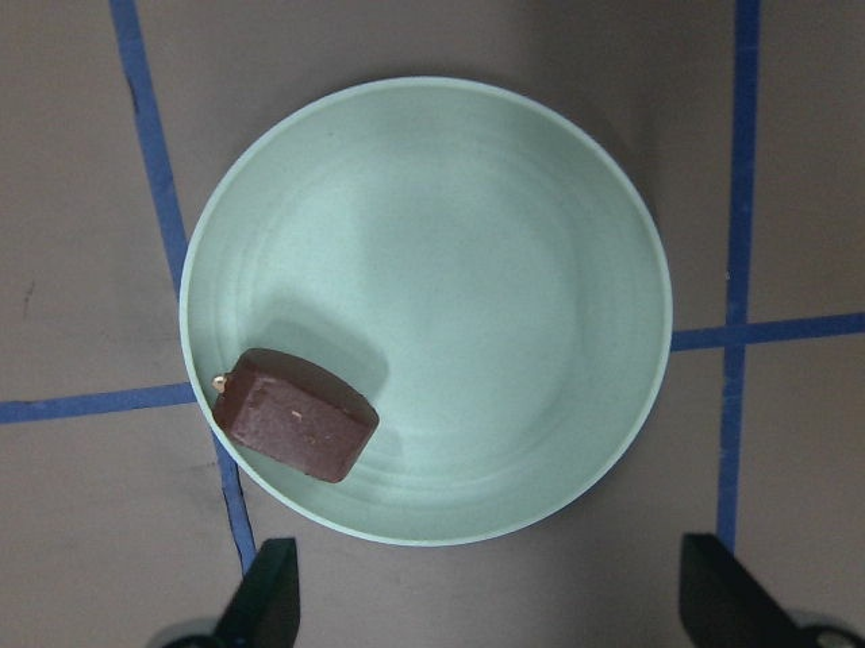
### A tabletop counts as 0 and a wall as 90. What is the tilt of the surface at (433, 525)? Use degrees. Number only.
56

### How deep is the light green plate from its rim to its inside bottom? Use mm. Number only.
23

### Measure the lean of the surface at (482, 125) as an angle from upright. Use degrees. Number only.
44

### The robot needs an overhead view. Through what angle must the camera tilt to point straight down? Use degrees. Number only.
17

